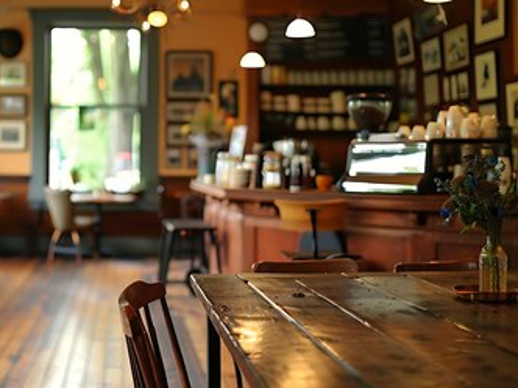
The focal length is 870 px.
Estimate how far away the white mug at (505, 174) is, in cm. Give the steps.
Edges: (505, 156), (505, 192)
Physical size ≈ 20.5 cm
Apparent size = 192 - 156 = 36 px
Distance from the camera = focal length · physical size / apparent size = 870 · 20.5 / 36 = 495.4 cm
